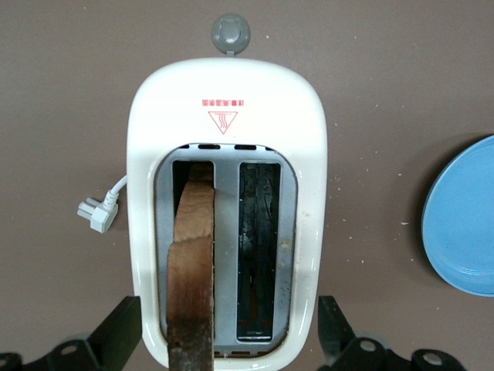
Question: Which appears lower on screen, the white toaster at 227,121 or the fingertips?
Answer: the fingertips

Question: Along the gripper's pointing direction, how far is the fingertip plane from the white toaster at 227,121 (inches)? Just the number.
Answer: 0.7

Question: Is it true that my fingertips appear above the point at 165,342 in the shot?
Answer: yes

